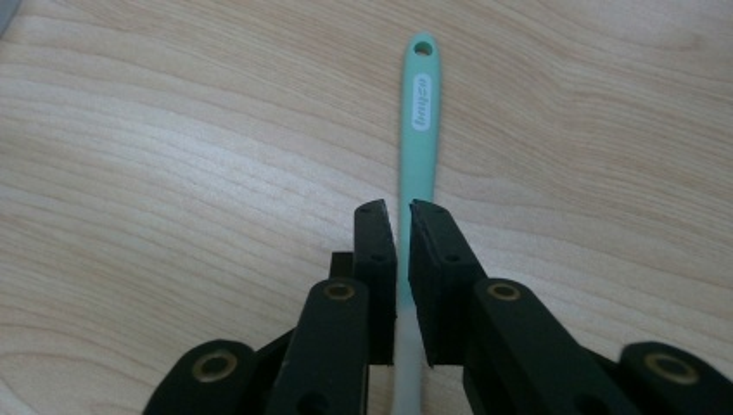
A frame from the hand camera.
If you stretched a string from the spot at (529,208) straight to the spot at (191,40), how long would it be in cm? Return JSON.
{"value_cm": 15.5}
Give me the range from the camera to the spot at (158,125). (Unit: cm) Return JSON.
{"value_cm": 15.0}
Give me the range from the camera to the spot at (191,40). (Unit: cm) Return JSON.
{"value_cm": 15.8}
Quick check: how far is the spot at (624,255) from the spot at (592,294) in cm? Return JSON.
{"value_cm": 2.1}
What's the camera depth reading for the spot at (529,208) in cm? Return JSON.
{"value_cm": 14.3}
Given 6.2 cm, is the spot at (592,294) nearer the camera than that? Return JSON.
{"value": false}
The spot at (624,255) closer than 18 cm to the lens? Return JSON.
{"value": true}
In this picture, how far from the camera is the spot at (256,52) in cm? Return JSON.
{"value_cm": 15.7}
